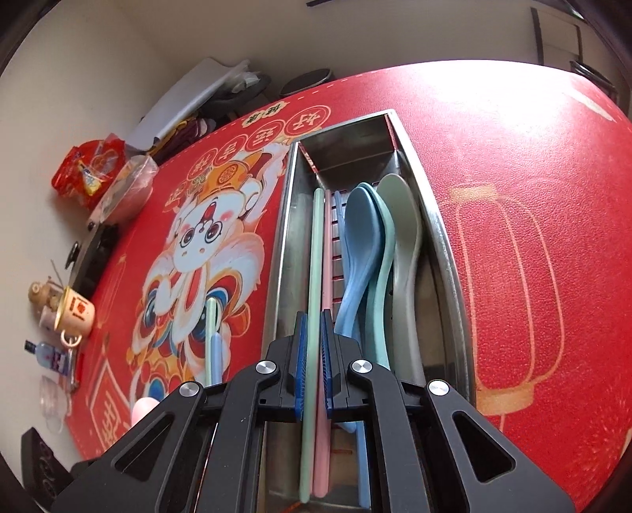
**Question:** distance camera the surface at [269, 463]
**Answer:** 3.4 inches.

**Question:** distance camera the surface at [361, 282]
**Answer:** 5.1 inches.

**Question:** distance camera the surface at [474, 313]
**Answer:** 4.5 inches.

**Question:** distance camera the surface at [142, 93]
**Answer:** 27.9 inches.

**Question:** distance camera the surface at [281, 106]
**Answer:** 14.8 inches.

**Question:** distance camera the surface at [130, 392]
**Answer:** 8.0 inches.

